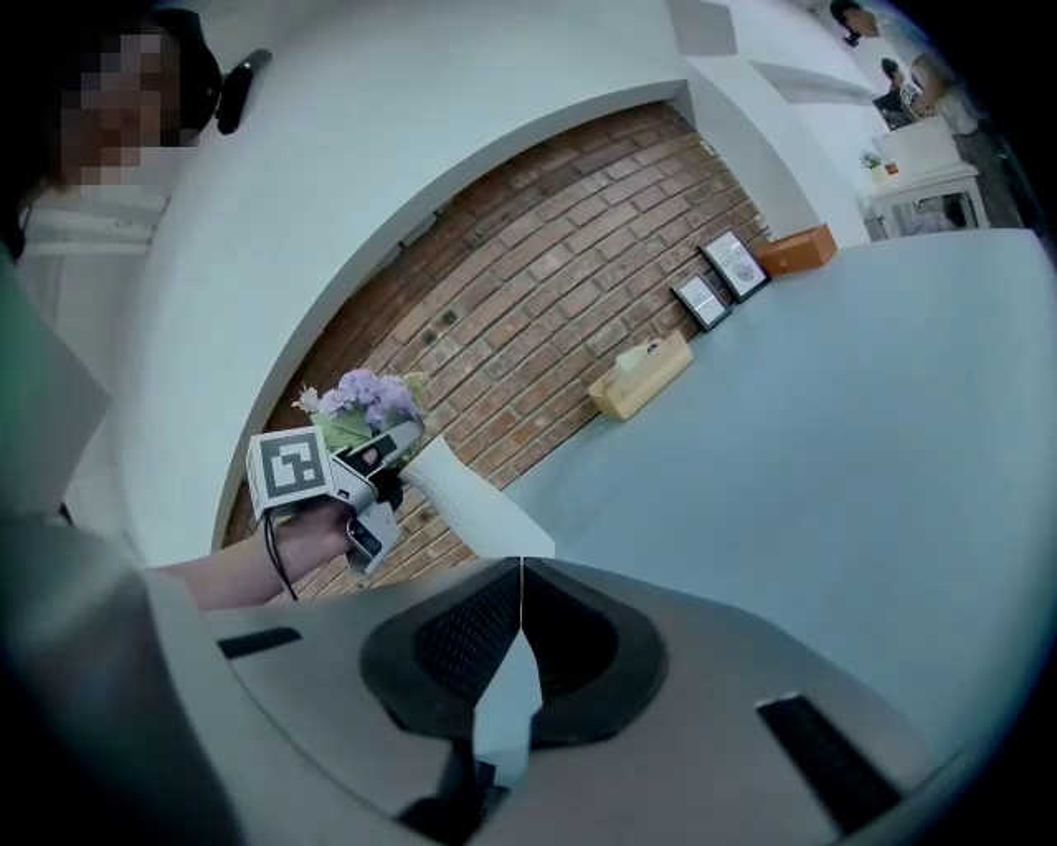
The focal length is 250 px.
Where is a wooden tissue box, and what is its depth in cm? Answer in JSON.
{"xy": [618, 395], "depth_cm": 50.6}
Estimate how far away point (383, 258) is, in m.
0.53
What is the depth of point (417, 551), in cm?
76.9
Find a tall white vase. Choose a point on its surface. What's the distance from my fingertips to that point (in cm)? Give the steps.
Where the fingertips would meet: at (508, 551), depth ≈ 10.7 cm
Tall white vase: at (474, 509), depth ≈ 31.5 cm
Ahead = object depth - fingertip depth = 31.5 - 10.7 = 20.8 cm
Right of the fingertips ≈ -5.8 cm
Down from the fingertips ≈ 4.6 cm
Total distance = √(ahead² + right² + down²) = √(20.8² + (-5.8)² + 4.6²) = 22.1 cm
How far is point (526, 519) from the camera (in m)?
0.35
